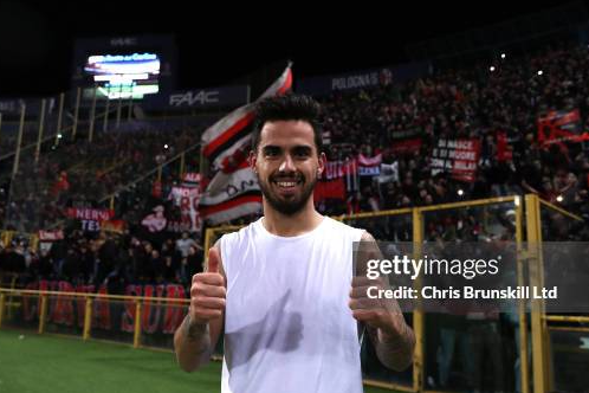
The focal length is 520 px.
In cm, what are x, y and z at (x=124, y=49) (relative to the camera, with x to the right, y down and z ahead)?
(-1692, -1467, 5187)

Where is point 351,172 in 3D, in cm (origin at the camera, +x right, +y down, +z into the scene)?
(161, -68, 1473)

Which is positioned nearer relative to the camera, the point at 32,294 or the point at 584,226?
the point at 584,226

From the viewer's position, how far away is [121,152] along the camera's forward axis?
33943 mm

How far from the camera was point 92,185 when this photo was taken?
25.5 metres

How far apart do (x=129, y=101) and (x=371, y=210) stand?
1437 inches

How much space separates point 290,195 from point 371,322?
2.02 feet

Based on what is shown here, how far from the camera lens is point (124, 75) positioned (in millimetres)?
50686

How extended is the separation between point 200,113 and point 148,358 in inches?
1387

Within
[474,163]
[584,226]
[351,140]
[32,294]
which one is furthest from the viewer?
[351,140]

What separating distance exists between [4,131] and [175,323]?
112ft

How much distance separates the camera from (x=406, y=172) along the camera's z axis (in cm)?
1479

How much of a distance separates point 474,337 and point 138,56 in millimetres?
49939

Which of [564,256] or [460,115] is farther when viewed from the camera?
[460,115]

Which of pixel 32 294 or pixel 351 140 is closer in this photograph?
pixel 32 294

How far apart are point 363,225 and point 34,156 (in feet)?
85.4

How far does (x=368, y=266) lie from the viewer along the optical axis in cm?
214

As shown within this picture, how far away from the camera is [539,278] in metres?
7.29

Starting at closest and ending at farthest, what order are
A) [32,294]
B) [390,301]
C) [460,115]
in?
[390,301] < [32,294] < [460,115]

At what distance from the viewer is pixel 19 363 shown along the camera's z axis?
379 inches

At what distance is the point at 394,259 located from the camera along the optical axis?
7732 millimetres

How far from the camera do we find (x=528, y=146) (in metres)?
12.9

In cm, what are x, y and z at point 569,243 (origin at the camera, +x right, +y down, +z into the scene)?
(424, 72, 813)
